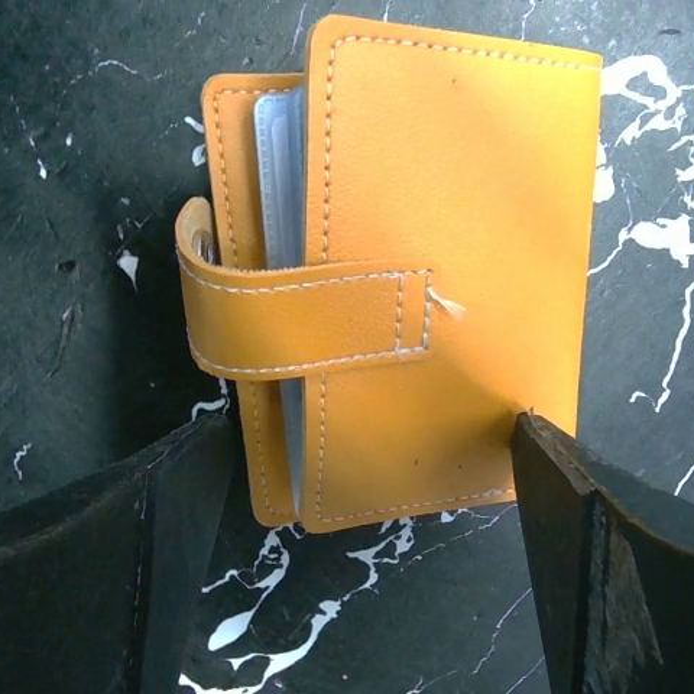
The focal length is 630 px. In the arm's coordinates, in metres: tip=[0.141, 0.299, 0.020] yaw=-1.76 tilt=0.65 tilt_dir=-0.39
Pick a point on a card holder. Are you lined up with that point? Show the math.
Card holder: at (422, 321)
Spot straight below the gripper: (367, 427)
Gap right in the picture: about 0.011 m
Gap up in the picture: about 0.029 m
Picture right, in the arm's axes = (cos(yaw), sin(yaw)) = (cos(-1.76), sin(-1.76)) = (-0.188, -0.982)
Picture up, in the arm's axes = (-sin(yaw), cos(yaw)) = (0.982, -0.188)
Move = gap right * picture right + gap up * picture up = 0.011 * (-0.188, -0.982) + 0.029 * (0.982, -0.188) = (0.026, -0.016) m
New position = tip + move = (0.141, 0.299) + (0.026, -0.016) = (0.167, 0.283) m
Length of the move = sqrt(0.026^2 + (-0.016)^2) = 0.031 m
Lined up (within 0.02 m)? 0.031 >= 0.02, so no
